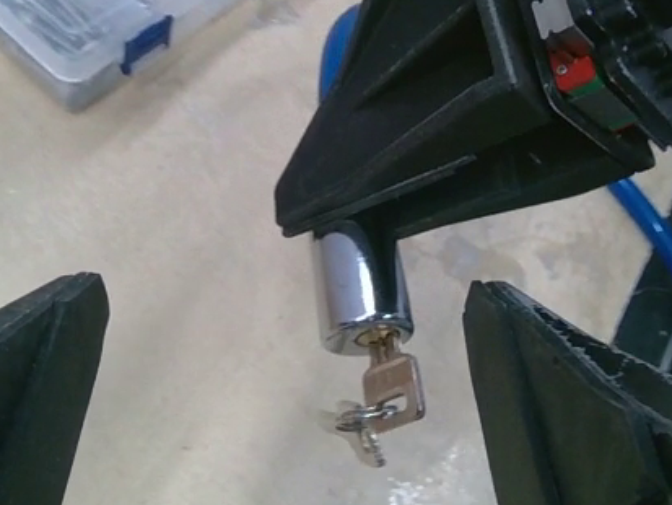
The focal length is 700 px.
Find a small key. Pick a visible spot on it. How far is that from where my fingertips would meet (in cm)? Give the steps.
Where the fingertips would meet: pixel (282, 295), depth ≈ 14.8 cm
Small key: pixel (392, 390), depth ≈ 16.9 cm
Forward = object depth - fingertip depth = 16.9 - 14.8 = 2.1 cm
Right of the fingertips ≈ 2.6 cm
Down from the fingertips ≈ 2.6 cm
Distance = √(forward² + right² + down²) = √(2.1² + 2.6² + 2.6²) = 4.2 cm
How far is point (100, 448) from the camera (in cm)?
26.4
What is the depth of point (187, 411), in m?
0.279
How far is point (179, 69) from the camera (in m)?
0.354
